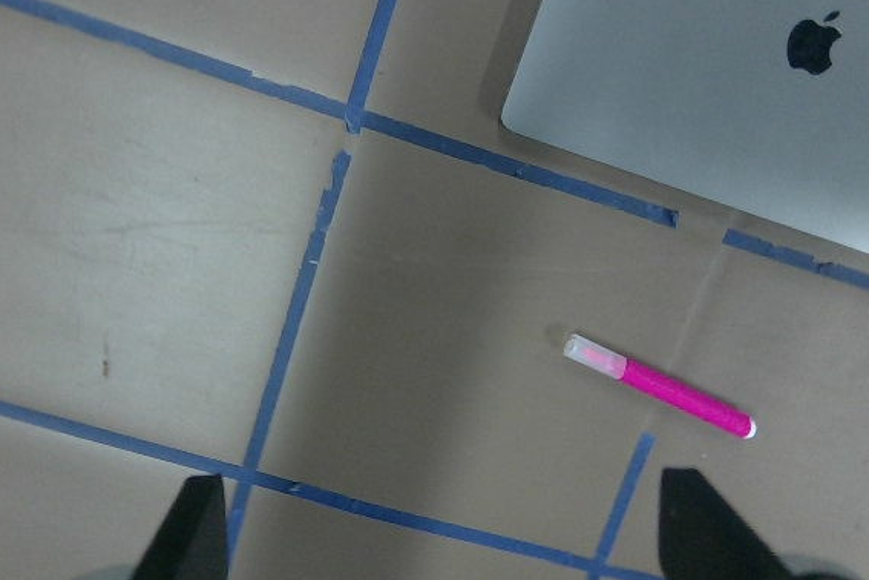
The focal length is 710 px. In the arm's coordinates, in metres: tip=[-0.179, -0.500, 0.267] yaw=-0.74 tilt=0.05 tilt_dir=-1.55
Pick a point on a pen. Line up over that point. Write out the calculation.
Pen: at (659, 384)
Where the gripper would land: (390, 258)
Gap right in the image ≈ 0.167 m
Gap up in the image ≈ -0.084 m
Image right, in the arm's axes = (cos(yaw), sin(yaw)) = (cos(-0.74), sin(-0.74)) = (0.738, -0.674)
Image up, in the arm's axes = (-sin(yaw), cos(yaw)) = (0.674, 0.738)
Move = gap right * image right + gap up * image up = 0.167 * (0.738, -0.674) + (-0.084) * (0.674, 0.738) = (0.067, -0.175) m
New position = tip + move = (-0.179, -0.500) + (0.067, -0.175) = (-0.112, -0.675) m
Length of the move = sqrt(0.067^2 + (-0.175)^2) = 0.187 m
Lined up before moving (within 0.02 m)? 0.187 >= 0.02, so no
